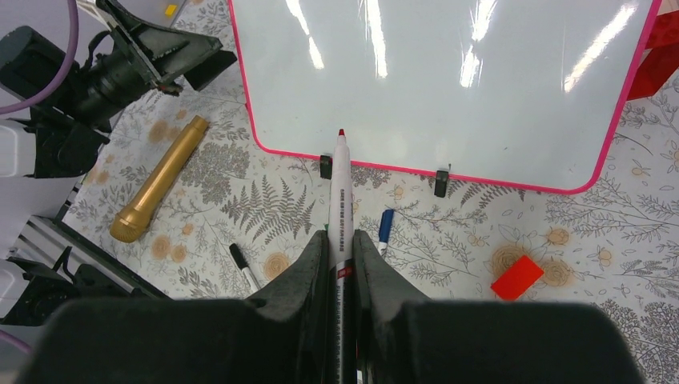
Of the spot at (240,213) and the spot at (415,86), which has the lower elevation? spot at (240,213)
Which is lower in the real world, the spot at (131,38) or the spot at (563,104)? spot at (563,104)
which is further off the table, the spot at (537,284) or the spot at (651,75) spot at (651,75)
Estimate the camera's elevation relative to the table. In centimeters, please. 42.2
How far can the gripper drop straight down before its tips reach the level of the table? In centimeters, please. 28.2
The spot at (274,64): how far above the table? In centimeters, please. 11.6
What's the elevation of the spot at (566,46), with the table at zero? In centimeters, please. 12.4
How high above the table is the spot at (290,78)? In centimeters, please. 10.4
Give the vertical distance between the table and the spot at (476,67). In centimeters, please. 11.3
